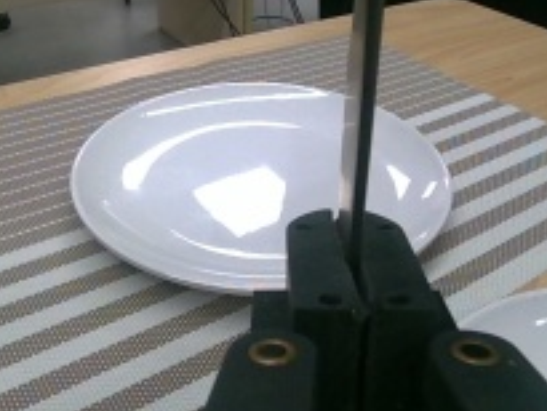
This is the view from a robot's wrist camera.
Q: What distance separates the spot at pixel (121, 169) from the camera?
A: The depth is 32.1 cm.
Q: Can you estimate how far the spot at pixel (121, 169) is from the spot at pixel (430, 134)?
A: Straight line: 20.3 cm.
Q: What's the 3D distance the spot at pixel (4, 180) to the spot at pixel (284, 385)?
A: Around 30.1 cm.
